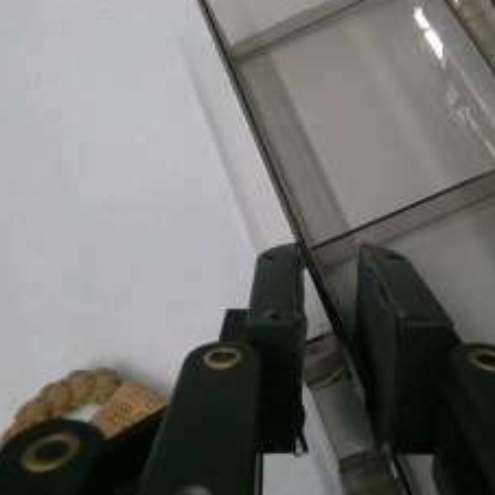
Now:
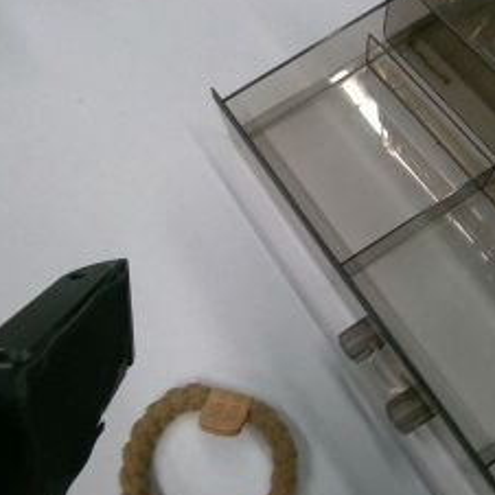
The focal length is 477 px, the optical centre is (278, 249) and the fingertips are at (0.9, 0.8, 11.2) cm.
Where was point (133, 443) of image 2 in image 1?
[13, 431]
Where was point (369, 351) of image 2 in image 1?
[331, 380]
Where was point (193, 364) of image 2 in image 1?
[117, 343]
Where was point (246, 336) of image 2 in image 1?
[187, 318]
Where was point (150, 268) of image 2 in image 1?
[91, 209]
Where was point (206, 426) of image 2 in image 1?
[100, 427]
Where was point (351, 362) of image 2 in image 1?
[306, 387]
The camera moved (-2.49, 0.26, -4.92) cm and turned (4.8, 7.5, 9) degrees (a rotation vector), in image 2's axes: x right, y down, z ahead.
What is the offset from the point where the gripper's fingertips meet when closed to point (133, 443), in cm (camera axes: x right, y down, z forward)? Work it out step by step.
In image 1: (13, 431)
Lens distortion: small
Corrected for the turn = (13, 431) rotated by (-4.8, -7.5, -9) degrees = (-49, 547)
Parallax in x = -49 - 133 = -182 px
Pixels from centre = -49 - 278 = -327 px
Depth = (focal length × move right - pixels from centre × move ahead) / parallax = (477 × (-2.49) - (-327) × (-4.92)) / (-182) = (-1187.73 - 1608.84) / (-182) = -2796.57 / (-182) = 15.4 cm
Right of the camera = (x - centre x) × depth / focal length = (133 - 278) × 15.4 / 477 = -4.7 cm
Down from the camera = (y - centre y) × depth / focal length = (443 - 249) × 15.4 / 477 = 6.3 cm
From the fingertips = (right, down, depth) - fingertips = (-4.7, 6.3, 15.4) - (0.9, 0.8, 11.2) = (-5.6, 5.5, 4.2) cm
Between the fingers? no
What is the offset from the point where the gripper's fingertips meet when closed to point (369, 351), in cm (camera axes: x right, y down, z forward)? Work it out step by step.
In image 1: (331, 380)
Lens distortion: small
Corrected for the turn = (331, 380) rotated by (-4.8, -7.5, -9) degrees = (292, 417)
Parallax in x = 292 - 369 = -77 px
Pixels from centre = 292 - 278 = 14 px
Depth = (focal length × move right - pixels from centre × move ahead) / parallax = (477 × (-2.49) - 14 × (-4.92)) / (-77) = (-1187.73 - (-68.88)) / (-77) = -1118.85 / (-77) = 14.5 cm
Right of the camera = (x - centre x) × depth / focal length = (369 - 278) × 14.5 / 477 = 2.8 cm
Down from the camera = (y - centre y) × depth / focal length = (351 - 249) × 14.5 / 477 = 3.1 cm
From the fingertips = (right, down, depth) - fingertips = (2.8, 3.1, 14.5) - (0.9, 0.8, 11.2) = (1.9, 2.3, 3.3) cm
Between the fingers? no
